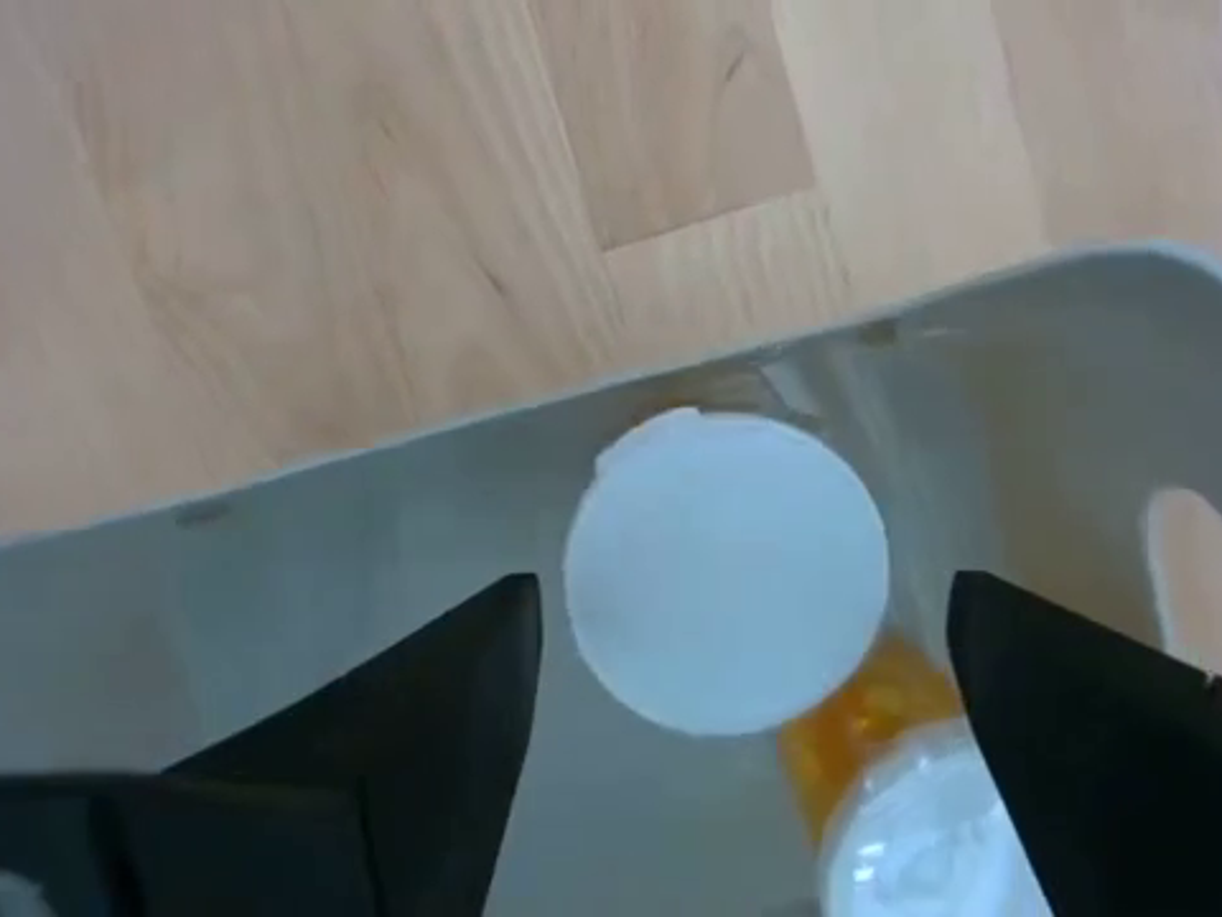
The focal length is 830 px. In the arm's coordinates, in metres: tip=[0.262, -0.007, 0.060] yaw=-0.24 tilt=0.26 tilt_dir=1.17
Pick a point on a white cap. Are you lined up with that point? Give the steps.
White cap: pixel (724, 559)
Where the gripper would land: (740, 598)
Error right in the image ~ -0.002 m
Error up in the image ~ 0.005 m
Image right, in the arm's axes = (cos(yaw), sin(yaw)) = (cos(-0.24), sin(-0.24)) = (0.971, -0.238)
Image up, in the arm's axes = (-sin(yaw), cos(yaw)) = (0.238, 0.971)
Move = error right * image right + error up * image up = -0.002 * (0.971, -0.238) + 0.005 * (0.238, 0.971) = (-0.001, 0.005) m
Goal = tip + move = (0.262, -0.007) + (-0.001, 0.005) = (0.261, -0.002) m
Distance to move = sqrt((-0.001)**2 + 0.005**2) = 0.005 m
Lined up (within 0.02 m)? 0.005 < 0.02, so yes
